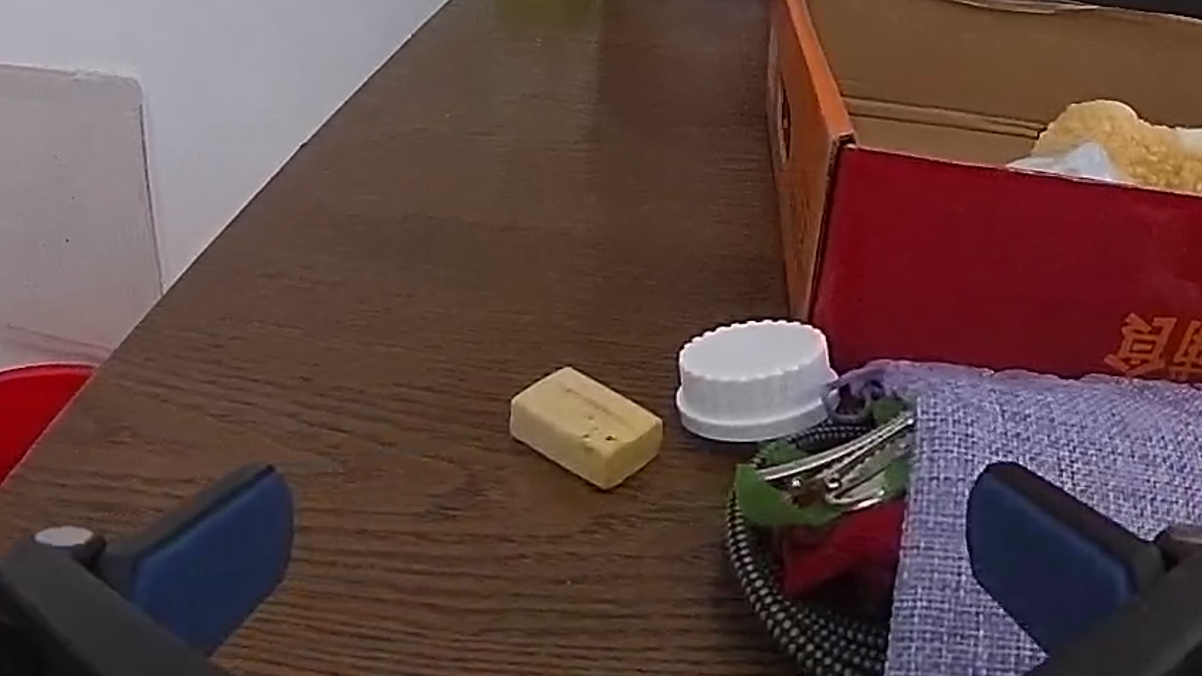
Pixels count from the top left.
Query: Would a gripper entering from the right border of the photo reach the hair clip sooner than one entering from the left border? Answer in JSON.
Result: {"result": "yes"}
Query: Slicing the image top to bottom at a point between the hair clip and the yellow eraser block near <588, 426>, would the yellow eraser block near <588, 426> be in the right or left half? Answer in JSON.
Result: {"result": "left"}
